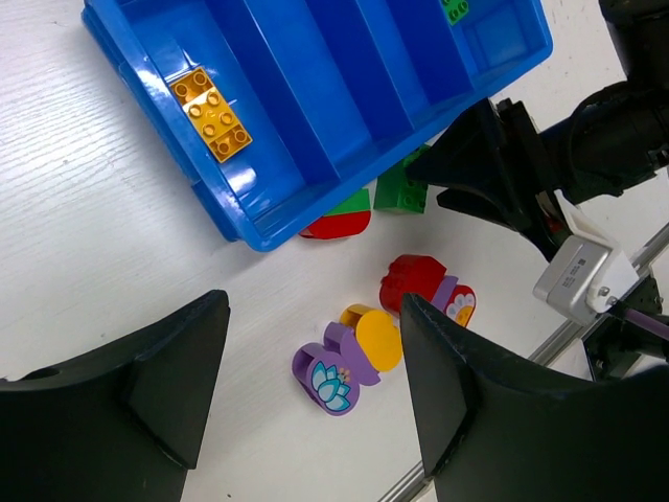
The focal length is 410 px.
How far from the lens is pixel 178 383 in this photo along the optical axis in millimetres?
103

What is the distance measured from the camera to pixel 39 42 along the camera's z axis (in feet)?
0.885

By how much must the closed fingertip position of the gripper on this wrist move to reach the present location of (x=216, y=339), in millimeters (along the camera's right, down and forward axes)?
(-32, 12, -11)

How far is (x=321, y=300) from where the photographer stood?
0.380m

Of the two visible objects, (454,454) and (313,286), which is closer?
(454,454)

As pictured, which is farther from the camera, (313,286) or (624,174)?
(313,286)

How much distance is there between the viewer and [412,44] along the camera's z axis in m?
0.393

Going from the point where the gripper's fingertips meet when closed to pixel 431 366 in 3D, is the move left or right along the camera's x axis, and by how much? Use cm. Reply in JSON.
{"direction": "right", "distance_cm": 3.2}

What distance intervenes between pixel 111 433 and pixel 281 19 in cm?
35.3

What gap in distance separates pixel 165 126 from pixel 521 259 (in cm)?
43.7

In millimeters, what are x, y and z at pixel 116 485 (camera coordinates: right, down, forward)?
(-39, 43, 76)

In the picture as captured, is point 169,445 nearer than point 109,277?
Yes

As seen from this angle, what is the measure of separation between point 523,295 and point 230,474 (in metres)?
0.391

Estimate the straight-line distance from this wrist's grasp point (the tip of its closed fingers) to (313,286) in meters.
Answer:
0.226

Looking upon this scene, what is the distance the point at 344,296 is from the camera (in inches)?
15.40

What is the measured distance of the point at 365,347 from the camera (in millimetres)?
368

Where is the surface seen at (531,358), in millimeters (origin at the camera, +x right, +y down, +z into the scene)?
(265, 134, 528)

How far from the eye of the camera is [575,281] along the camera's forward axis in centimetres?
22.9

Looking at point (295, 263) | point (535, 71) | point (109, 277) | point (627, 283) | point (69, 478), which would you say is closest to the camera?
point (69, 478)

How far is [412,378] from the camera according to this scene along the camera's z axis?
0.414 feet

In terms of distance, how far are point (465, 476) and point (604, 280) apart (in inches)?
7.64

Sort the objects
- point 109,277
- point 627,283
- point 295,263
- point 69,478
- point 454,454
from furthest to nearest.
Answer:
point 295,263 > point 109,277 > point 627,283 > point 454,454 > point 69,478

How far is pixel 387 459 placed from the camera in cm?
42.8

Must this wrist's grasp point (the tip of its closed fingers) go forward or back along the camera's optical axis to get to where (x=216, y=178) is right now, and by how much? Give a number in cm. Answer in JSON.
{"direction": "forward", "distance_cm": 9.7}

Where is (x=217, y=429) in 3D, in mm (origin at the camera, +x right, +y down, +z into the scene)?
(-91, 146, 342)

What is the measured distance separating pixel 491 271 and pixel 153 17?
1.373ft

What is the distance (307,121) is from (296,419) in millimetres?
260
